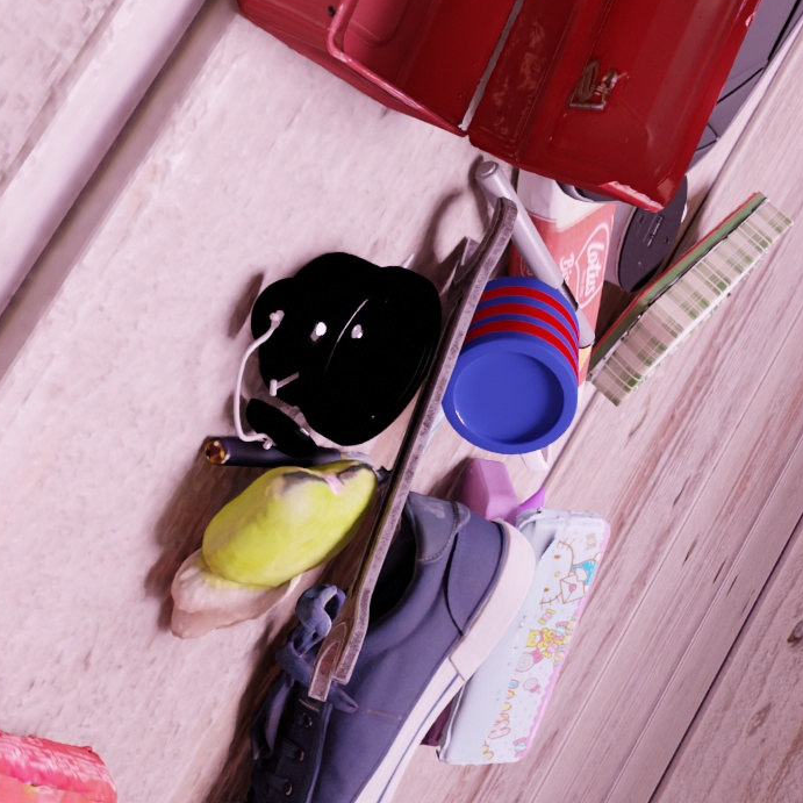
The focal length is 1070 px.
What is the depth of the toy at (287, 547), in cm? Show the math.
Edges: (170, 631), (372, 465)
True size parallel to the image plane ≈ 12.6 cm
Apparent size = √((372 − 170)² + (631 − 465)²) = 261 px
Distance = focal length × true size ÷ apparent size = 1070 × 12.6 ÷ 261 = 51.7 cm
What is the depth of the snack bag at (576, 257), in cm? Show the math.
Edges: (615, 202), (593, 327)
True size parallel to the image plane ≈ 8.3 cm
Apparent size = √((615 − 593)² + (327 − 202)²) = 127 px
Distance = focal length × true size ÷ apparent size = 1070 × 8.3 ÷ 127 = 69.9 cm
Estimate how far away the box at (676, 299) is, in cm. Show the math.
Edges: (774, 205), (595, 387)
True size parallel to the image plane ≈ 20.6 cm
Apparent size = √((774 − 595)² + (387 − 205)²) = 255 px
Distance = focal length × true size ÷ apparent size = 1070 × 20.6 ÷ 255 = 86.4 cm
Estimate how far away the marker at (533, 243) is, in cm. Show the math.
Edges: (481, 161), (591, 347)
True size parallel to the image plane ≈ 12.6 cm
Apparent size = √((591 − 481)² + (347 − 161)²) = 216 px
Distance = focal length × true size ÷ apparent size = 1070 × 12.6 ÷ 216 = 62.4 cm
